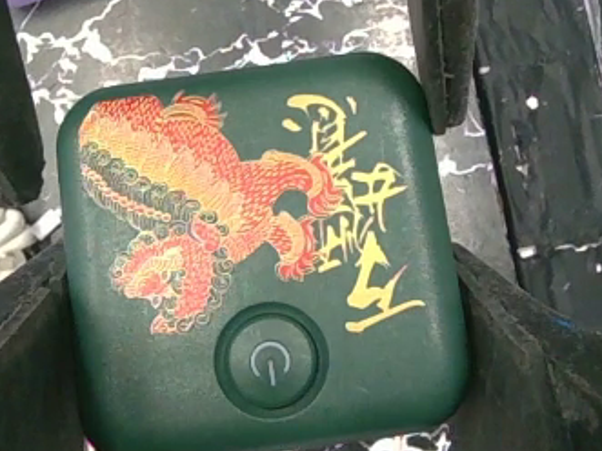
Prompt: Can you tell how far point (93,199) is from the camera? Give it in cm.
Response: Looks like 11.3 cm.

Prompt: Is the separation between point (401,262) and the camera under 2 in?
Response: No

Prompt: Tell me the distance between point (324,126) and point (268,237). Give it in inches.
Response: It comes to 0.7 in.

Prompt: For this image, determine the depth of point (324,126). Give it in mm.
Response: About 115 mm.

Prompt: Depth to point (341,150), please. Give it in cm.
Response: I'd say 11.4 cm.

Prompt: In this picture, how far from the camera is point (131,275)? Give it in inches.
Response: Point (131,275) sits about 4.4 in away.

